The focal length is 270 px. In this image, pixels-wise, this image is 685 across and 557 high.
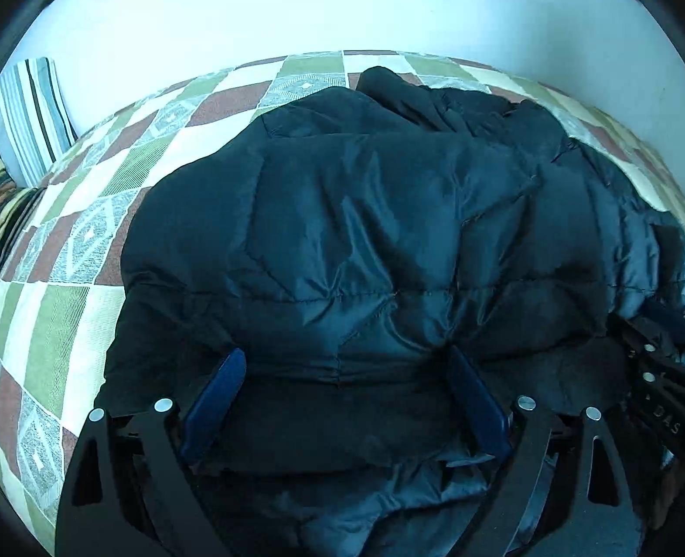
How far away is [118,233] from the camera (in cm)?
16.4

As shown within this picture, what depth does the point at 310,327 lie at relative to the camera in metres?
0.10

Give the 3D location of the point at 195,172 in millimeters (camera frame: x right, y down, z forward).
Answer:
(-76, -55, 117)

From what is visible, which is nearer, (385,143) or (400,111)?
(385,143)

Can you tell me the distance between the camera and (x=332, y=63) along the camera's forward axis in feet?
1.02

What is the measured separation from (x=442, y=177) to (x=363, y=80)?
148mm

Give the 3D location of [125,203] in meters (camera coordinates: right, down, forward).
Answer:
(-0.204, -0.071, 0.184)

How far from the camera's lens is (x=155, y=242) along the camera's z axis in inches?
4.31

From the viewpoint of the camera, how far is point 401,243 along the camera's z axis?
103 millimetres

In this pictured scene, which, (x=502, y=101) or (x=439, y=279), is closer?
(x=439, y=279)

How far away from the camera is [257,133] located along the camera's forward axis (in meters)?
0.15

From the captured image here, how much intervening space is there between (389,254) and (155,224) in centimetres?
11.5

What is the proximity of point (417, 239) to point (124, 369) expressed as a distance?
0.465ft

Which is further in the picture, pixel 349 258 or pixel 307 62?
pixel 307 62

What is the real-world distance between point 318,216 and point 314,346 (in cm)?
5.2

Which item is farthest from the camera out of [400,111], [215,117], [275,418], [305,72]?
[305,72]

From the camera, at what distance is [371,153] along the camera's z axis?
0.11m

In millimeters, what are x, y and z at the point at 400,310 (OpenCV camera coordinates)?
(22, 12, 103)

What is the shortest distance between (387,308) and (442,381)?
4.2 centimetres

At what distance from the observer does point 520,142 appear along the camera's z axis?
0.505ft

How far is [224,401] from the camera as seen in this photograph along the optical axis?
85 mm

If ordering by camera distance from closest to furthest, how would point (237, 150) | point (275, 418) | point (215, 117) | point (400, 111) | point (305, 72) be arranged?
1. point (275, 418)
2. point (237, 150)
3. point (400, 111)
4. point (215, 117)
5. point (305, 72)

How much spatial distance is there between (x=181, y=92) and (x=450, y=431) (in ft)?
1.92
